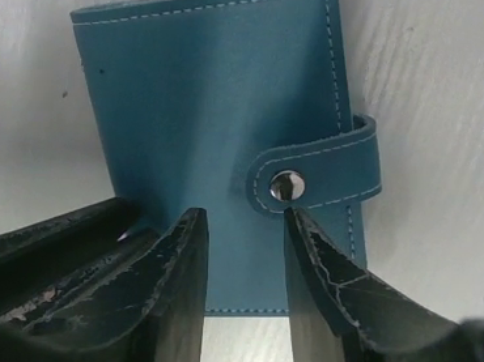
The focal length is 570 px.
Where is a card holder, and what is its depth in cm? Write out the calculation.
Position in the image: (234, 136)
Edge pixels: (112, 179), (364, 116)
Size in the image = √((364 - 112)² + (179 - 116)²) = 260 px
True size ≈ 8.0 cm
Distance from the camera = focal length × true size / size in the image = 570 × 8.0 / 260 = 17.5 cm
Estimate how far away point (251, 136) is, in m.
0.166
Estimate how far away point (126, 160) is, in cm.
17.5
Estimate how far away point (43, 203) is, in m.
0.198
